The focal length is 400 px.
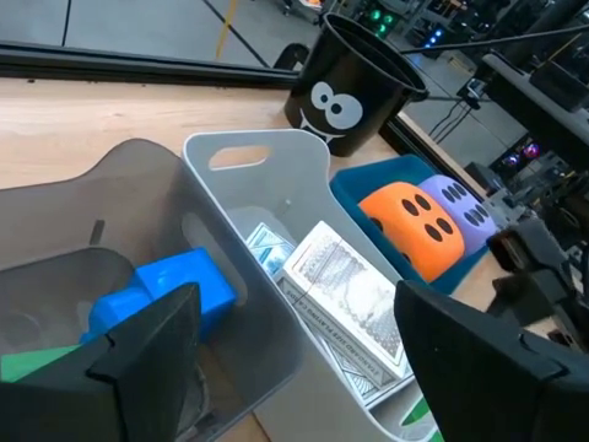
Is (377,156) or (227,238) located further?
(377,156)

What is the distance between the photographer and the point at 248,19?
3.264 metres

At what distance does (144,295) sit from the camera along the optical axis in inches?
6.50

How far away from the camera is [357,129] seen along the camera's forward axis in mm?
472

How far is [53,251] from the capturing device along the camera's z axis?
0.214m

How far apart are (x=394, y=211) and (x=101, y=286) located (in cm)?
21.0

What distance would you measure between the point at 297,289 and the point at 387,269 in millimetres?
91

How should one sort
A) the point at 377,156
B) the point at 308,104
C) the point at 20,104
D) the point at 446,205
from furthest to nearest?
the point at 377,156 → the point at 308,104 → the point at 446,205 → the point at 20,104

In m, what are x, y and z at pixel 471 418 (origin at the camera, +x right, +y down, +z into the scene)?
(0.033, 0.037, 0.077)

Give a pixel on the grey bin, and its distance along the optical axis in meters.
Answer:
(9, 233), 0.185 meters

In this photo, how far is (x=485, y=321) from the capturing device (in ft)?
0.266

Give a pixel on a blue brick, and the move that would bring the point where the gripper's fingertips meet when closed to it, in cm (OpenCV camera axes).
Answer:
[173,273], offset (-5.5, 0.3, 6.7)

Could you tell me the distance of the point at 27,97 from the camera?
11.30 inches

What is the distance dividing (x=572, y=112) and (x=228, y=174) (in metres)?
0.885

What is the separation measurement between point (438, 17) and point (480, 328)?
5240 mm

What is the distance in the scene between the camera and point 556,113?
857 millimetres

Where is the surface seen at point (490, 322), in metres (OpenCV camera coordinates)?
(0.038, 0.020, 0.081)

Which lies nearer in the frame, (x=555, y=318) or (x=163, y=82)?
(x=555, y=318)

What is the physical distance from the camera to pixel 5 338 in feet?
0.591
